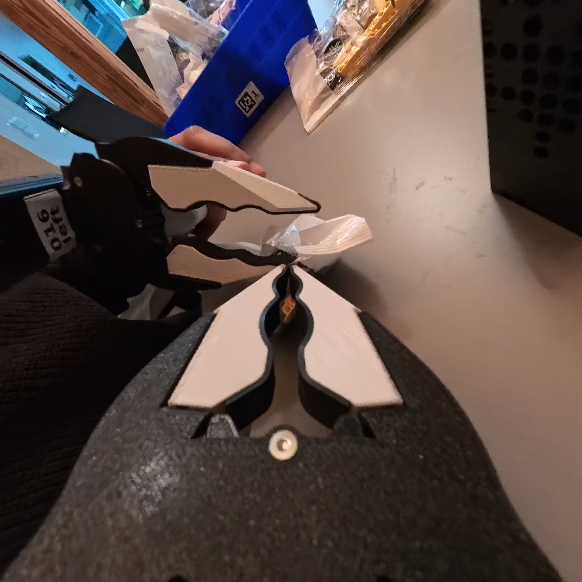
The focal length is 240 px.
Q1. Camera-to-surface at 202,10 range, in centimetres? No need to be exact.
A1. 44

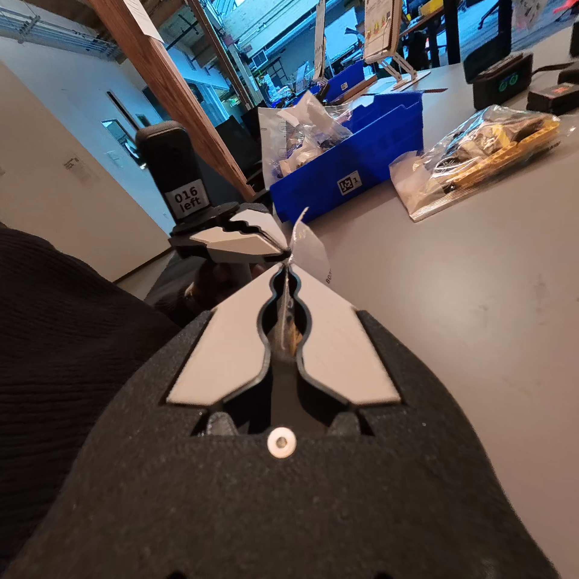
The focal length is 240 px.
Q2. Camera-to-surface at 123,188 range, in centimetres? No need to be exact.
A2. 355

